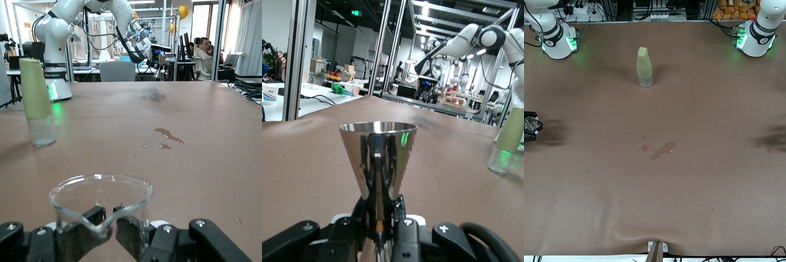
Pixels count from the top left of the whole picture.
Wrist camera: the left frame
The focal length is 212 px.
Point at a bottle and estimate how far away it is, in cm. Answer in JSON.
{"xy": [38, 102], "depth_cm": 55.6}
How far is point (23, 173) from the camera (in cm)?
47.3
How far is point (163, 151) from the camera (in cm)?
55.6
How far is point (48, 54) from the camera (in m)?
1.039
